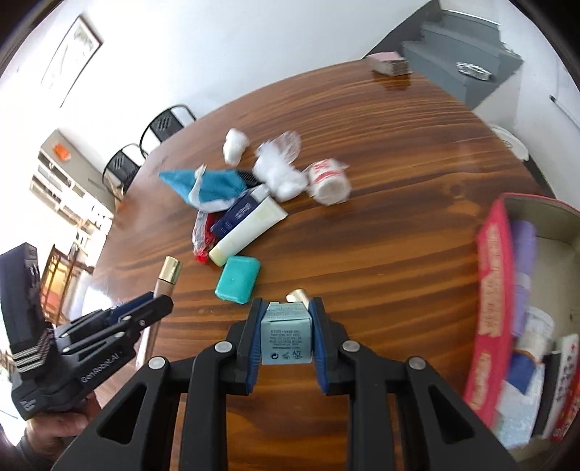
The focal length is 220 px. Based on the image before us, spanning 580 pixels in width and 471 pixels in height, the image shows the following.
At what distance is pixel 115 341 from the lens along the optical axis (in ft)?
0.331

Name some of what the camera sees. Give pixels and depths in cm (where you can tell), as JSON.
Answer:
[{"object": "cream tube", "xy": [247, 231], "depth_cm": 25.9}, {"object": "teal soap case", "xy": [237, 279], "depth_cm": 22.9}, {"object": "pink box", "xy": [488, 312]}, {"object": "blue cloth", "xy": [208, 186], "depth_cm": 26.9}, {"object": "small pale-blue carton", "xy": [286, 335], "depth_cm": 9.4}]

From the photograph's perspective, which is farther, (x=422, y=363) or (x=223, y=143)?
(x=223, y=143)

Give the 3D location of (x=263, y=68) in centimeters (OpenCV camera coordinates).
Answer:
(-18.4, -145.2, 137.2)

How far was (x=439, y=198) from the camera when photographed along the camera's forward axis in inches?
7.81

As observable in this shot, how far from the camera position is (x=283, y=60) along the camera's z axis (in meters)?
1.305

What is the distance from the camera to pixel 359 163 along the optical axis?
26.6cm

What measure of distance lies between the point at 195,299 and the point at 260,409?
0.155m

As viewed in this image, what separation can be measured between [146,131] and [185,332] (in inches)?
87.02

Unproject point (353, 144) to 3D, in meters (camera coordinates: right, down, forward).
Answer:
(0.098, -0.151, 0.290)

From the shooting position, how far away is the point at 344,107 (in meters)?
0.351

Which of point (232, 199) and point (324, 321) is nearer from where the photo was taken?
point (324, 321)

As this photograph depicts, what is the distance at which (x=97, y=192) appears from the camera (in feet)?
7.869

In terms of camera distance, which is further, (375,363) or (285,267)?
(285,267)

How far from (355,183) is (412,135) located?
0.132m

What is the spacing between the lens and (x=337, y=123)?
0.330 metres

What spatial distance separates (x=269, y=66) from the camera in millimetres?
1356

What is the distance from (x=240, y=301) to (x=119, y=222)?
1.823 feet
